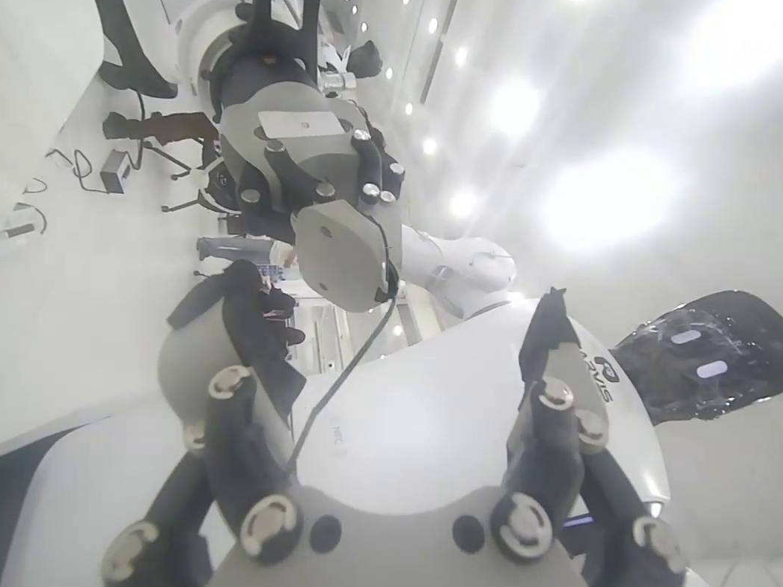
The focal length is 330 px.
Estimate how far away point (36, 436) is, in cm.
34.8
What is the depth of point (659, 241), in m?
3.440
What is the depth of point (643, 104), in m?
3.371
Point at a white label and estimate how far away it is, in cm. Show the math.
Pixel: (276, 124)
Edges: (261, 124), (340, 124)
Size in pixels = 340 - 261 = 79 px
Real size ~ 3.8 cm
Distance from the camera = focal length * real size / size in pixels = 330 * 3.8 / 79 = 15.9 cm
